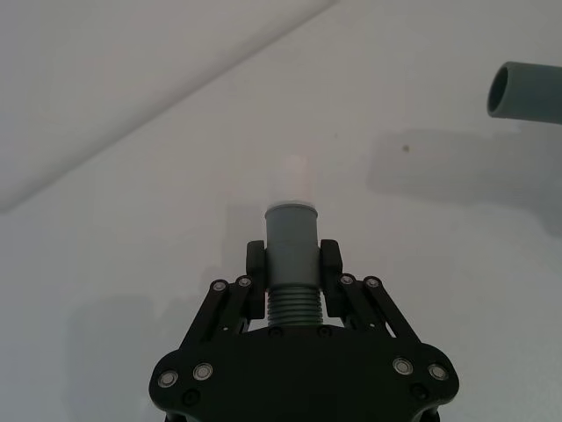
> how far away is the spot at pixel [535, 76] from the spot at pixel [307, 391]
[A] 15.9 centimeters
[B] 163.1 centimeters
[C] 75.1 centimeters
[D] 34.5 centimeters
A
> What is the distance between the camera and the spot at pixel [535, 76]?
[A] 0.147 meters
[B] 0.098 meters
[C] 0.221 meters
A
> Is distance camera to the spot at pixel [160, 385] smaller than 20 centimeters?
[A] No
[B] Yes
B
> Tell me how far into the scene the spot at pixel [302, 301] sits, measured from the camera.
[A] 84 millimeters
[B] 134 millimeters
B
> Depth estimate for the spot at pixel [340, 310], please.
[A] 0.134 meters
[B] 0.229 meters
A
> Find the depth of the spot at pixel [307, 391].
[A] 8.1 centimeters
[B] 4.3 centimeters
A
